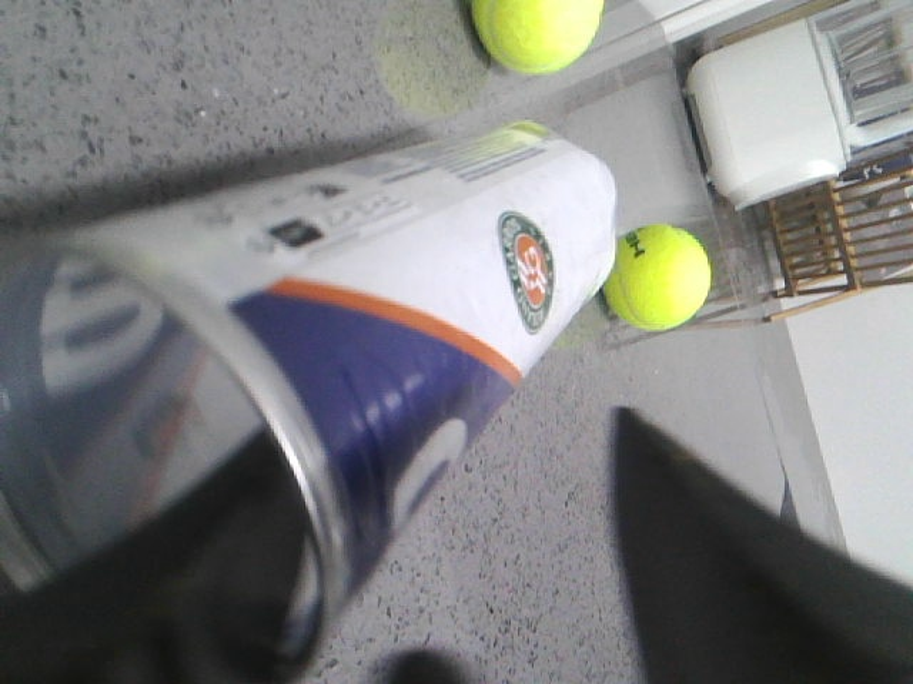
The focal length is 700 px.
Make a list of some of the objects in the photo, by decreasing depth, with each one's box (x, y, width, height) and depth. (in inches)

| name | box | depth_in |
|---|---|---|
| white plastic container | [688, 0, 225, 208] | 34.7 |
| yellow tennis ball | [603, 224, 109, 107] | 16.3 |

